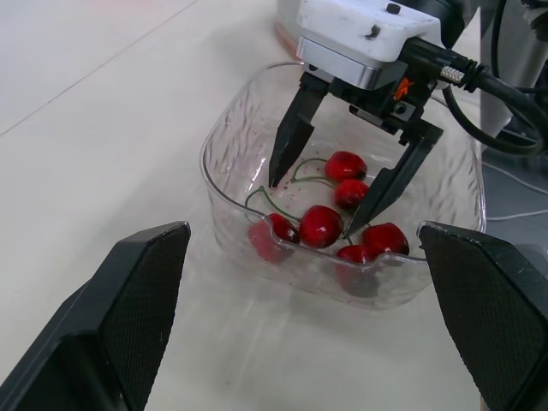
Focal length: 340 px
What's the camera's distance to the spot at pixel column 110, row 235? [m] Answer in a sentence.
Looking through the camera, the spot at pixel column 110, row 235 is about 0.217 m away.
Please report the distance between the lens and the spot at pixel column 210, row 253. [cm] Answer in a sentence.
The camera is separated from the spot at pixel column 210, row 253 by 21.6 cm.
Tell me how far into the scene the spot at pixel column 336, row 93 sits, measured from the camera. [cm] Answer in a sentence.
Looking through the camera, the spot at pixel column 336, row 93 is about 19.4 cm away.
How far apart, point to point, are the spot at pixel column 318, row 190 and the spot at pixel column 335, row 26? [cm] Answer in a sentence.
The distance from the spot at pixel column 318, row 190 to the spot at pixel column 335, row 26 is 15.2 cm.
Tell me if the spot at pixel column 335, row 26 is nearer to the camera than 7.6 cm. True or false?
False.
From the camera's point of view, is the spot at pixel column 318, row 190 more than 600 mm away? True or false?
False.
